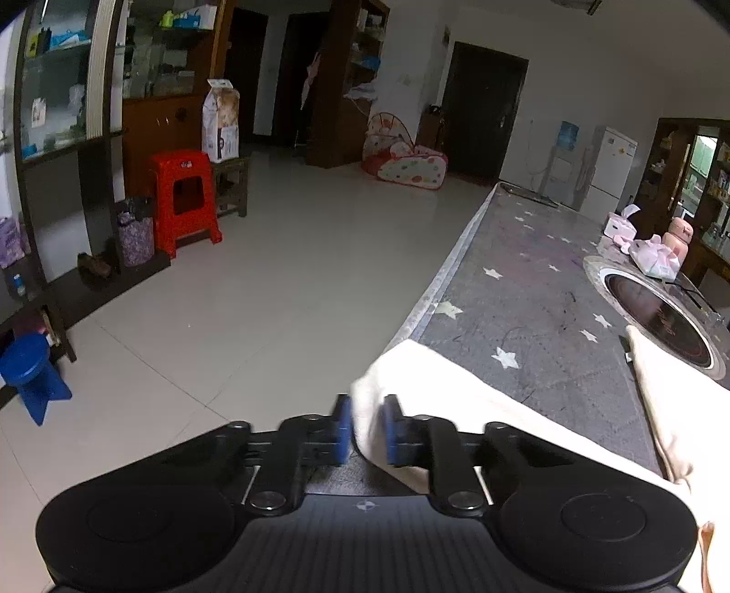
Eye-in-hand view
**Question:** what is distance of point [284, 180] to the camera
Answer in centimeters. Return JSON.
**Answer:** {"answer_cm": 280.9}

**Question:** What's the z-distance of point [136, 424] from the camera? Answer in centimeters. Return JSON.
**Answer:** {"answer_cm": 79.0}

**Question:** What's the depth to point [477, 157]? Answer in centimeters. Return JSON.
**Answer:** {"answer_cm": 404.7}

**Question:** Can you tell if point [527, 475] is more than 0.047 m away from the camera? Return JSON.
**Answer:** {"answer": true}

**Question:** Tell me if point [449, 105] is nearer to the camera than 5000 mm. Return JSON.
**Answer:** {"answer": true}

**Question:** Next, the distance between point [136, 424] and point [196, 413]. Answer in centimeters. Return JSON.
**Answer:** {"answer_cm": 20.0}

